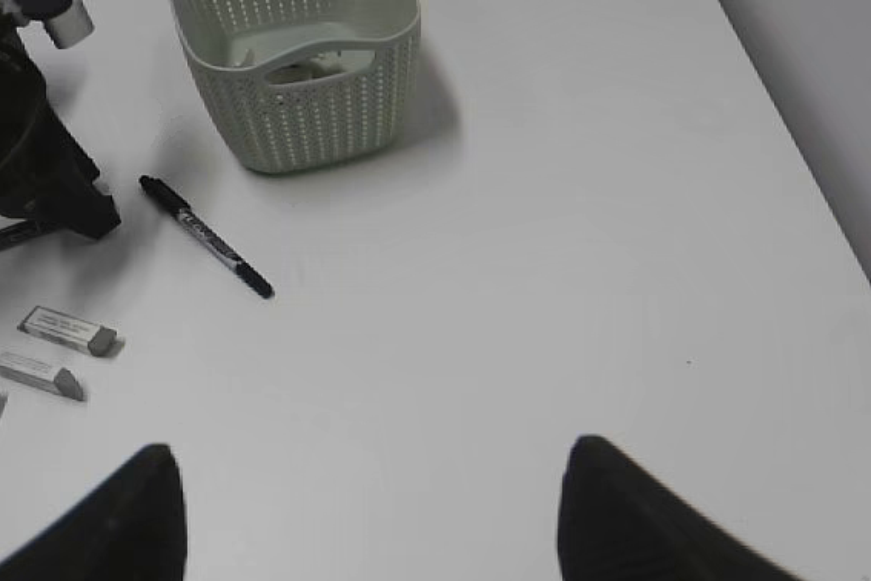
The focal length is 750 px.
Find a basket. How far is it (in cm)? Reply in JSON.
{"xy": [306, 80], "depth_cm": 47.3}
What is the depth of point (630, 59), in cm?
57.3
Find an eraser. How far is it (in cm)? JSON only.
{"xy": [46, 323], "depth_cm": 43.4}
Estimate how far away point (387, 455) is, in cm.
38.1
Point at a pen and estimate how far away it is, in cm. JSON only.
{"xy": [169, 200], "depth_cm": 49.4}
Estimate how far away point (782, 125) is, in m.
0.518
